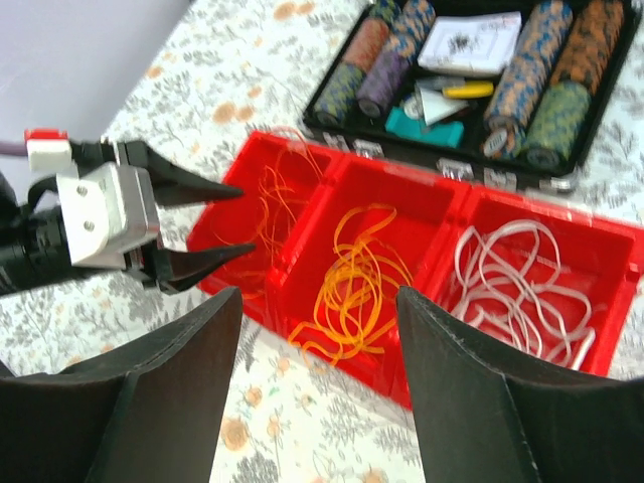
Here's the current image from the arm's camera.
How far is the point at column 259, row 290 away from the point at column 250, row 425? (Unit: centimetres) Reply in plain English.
It comes to 13.2 cm.

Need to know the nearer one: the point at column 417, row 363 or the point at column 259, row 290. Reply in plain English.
Looks like the point at column 417, row 363.

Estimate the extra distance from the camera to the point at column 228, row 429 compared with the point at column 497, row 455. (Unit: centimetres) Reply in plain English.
That's about 32.5 cm.

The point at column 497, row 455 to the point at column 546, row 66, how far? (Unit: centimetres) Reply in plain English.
41.2 cm

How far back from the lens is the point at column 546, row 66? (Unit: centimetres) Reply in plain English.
Maybe 37.2 cm.

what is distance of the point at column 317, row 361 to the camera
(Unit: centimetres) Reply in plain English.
Depth: 38.4 cm.

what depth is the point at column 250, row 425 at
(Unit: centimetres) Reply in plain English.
Approximately 38.5 cm.

